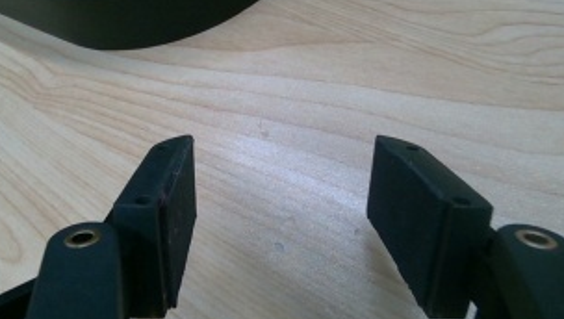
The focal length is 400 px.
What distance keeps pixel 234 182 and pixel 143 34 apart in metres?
0.083

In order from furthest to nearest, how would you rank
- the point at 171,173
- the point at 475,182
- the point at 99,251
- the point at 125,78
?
the point at 125,78 > the point at 475,182 > the point at 171,173 > the point at 99,251

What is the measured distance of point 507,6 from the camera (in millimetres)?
156

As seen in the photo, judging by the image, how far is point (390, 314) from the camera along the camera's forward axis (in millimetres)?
106

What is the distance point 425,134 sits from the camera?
0.132m

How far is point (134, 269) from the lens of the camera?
2.82 inches

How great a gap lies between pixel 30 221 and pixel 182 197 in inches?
3.29

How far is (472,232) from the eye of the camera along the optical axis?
0.242 ft

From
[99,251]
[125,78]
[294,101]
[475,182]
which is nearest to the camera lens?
[99,251]

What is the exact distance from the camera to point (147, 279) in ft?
0.237

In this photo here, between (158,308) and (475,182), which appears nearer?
(158,308)

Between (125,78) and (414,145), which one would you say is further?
(125,78)

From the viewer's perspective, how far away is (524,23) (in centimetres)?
15.0

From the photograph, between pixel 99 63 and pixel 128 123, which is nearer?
pixel 128 123

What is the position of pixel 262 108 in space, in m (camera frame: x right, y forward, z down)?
(-0.007, 0.147, -0.019)

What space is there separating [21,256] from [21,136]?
0.055 m

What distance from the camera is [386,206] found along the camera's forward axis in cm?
9.5

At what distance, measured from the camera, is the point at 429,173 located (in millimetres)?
82

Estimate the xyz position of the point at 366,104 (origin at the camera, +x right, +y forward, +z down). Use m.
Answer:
(0.029, 0.141, -0.019)

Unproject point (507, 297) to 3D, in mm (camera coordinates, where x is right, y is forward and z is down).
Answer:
(34, 64, 21)

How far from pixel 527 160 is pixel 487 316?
0.069 meters

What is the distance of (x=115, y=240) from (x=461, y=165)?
3.97 inches
